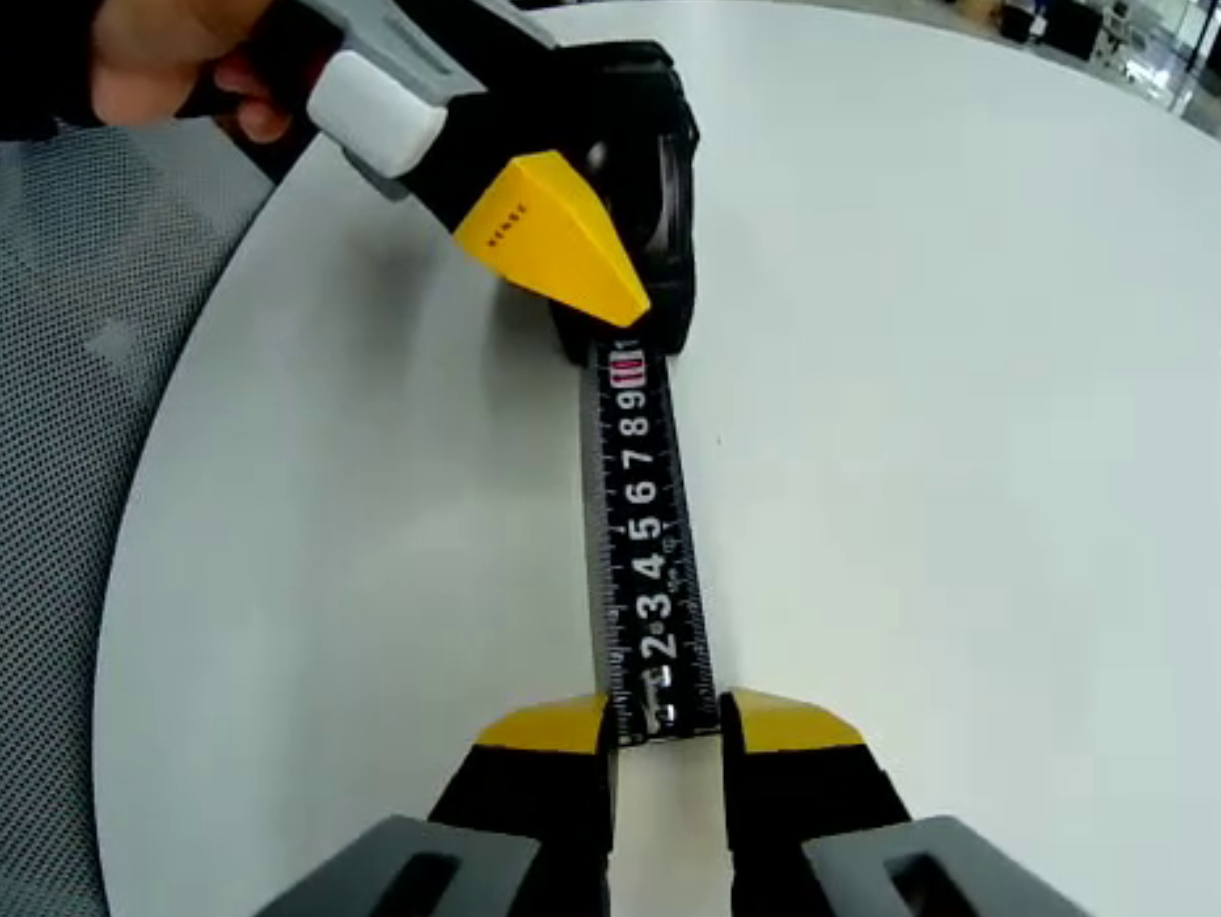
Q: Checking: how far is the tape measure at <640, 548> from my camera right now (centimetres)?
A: Around 13.1 cm.
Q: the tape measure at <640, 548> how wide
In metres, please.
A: roughly 0.025 m
